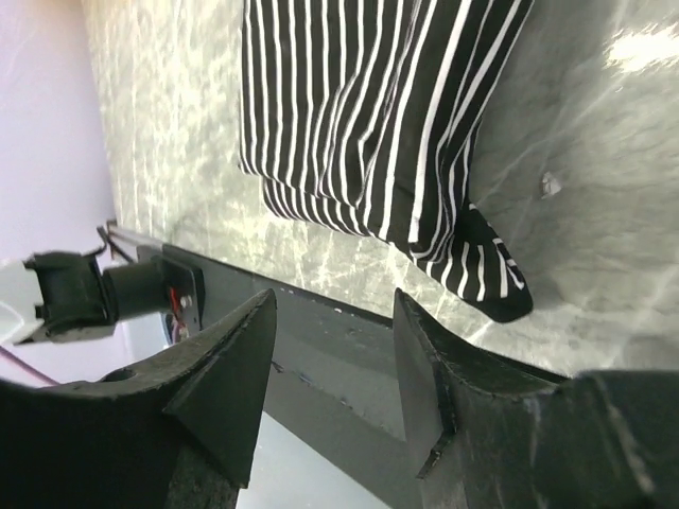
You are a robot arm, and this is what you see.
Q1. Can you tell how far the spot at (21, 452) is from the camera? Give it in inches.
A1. The camera is 1.6 in from the spot at (21, 452).

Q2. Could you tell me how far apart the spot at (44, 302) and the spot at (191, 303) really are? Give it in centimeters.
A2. The distance is about 13.2 cm.

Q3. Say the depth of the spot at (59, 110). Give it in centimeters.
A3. It's about 63.7 cm away.

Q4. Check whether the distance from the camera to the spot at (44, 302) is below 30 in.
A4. yes

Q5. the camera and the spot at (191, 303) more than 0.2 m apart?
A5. yes

